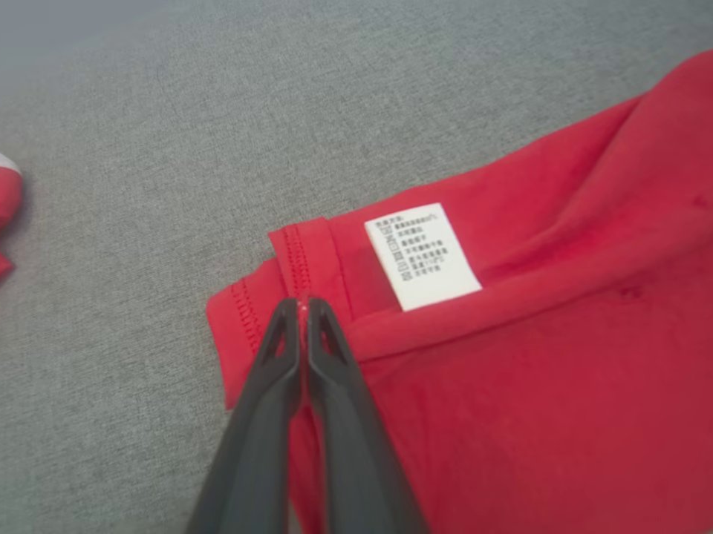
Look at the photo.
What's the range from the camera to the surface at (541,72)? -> The surface at (541,72) sits about 19.4cm away.
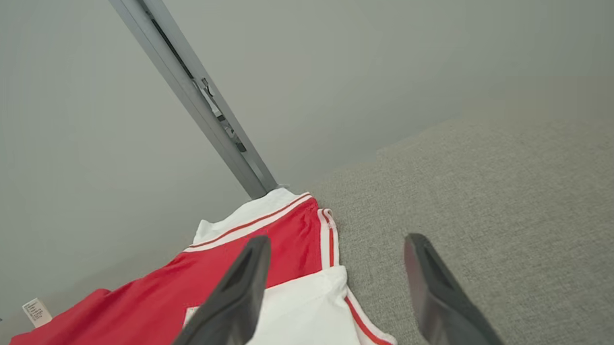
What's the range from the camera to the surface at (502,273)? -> The surface at (502,273) sits about 18.7cm away.
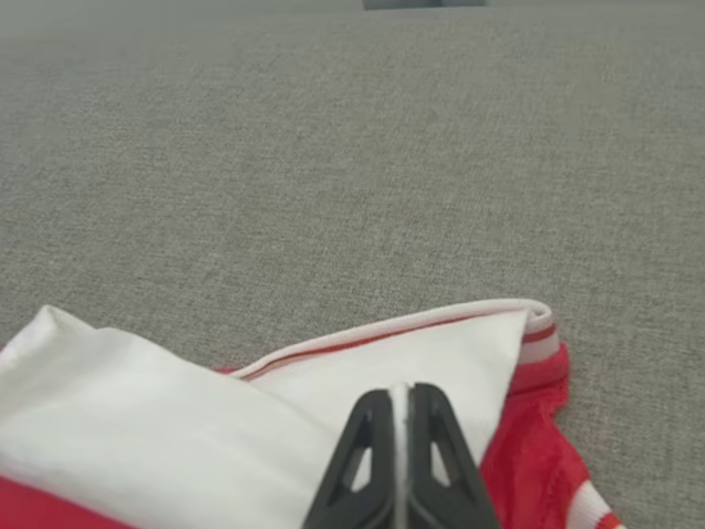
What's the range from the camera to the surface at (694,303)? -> The surface at (694,303) sits about 17.1cm away.
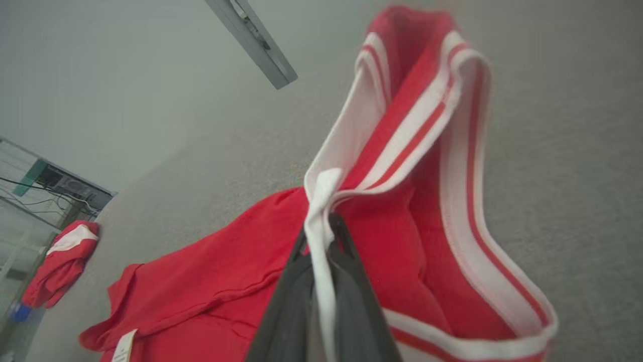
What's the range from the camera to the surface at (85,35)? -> The surface at (85,35) sits about 56.7cm away.
